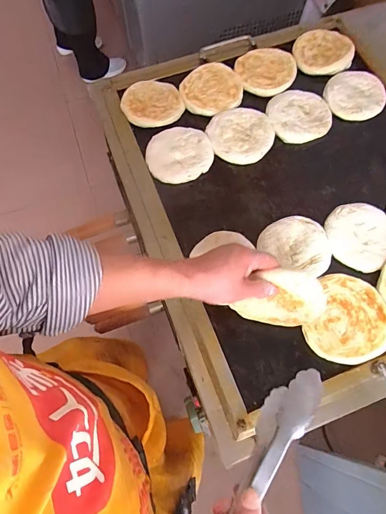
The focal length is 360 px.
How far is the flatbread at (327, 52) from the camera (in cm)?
76.2
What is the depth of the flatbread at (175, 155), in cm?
70.2
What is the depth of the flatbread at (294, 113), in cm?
71.5
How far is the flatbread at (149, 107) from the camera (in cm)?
73.8
